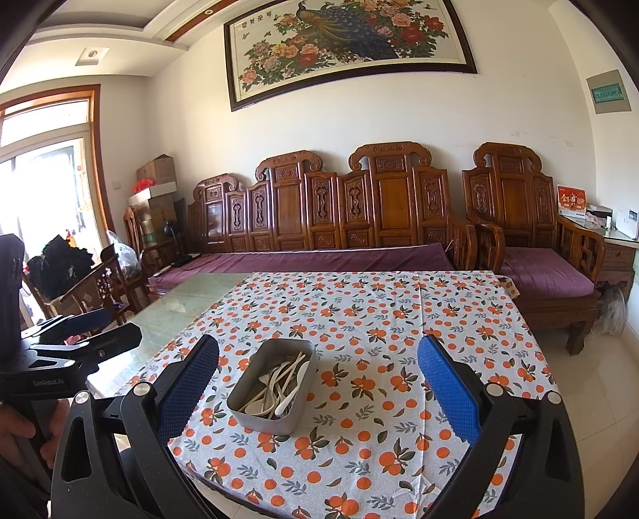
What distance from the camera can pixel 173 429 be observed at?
0.066 metres

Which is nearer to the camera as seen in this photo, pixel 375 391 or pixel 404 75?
pixel 375 391

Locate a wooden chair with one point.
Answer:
[108, 288]

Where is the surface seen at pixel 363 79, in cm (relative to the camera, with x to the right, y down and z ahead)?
(29.6, -124.0, 123.1)

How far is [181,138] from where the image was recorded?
5.993 feet

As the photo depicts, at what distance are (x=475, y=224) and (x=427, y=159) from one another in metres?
0.558

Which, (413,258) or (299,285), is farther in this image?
(413,258)

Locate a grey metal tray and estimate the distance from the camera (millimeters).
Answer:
(255, 419), 335 millimeters

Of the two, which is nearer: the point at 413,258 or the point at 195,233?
the point at 413,258

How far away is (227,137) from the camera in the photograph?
1.691 m

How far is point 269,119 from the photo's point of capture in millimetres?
1538

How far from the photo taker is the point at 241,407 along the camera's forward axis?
1.282ft

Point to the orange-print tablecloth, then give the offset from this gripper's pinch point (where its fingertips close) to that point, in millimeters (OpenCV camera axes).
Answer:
(399, 319), offset (211, 95, 478)

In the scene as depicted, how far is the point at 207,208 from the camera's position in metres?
1.937

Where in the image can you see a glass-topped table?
[179,308]

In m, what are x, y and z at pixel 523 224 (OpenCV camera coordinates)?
(1.272, -0.278, 1.108)

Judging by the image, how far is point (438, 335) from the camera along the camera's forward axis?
519 mm

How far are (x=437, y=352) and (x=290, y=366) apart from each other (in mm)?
443

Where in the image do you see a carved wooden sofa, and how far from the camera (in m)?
(339, 208), 1.538 m

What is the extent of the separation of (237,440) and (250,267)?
47.96 inches

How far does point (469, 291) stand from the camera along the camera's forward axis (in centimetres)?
66.4

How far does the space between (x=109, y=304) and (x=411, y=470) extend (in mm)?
1558
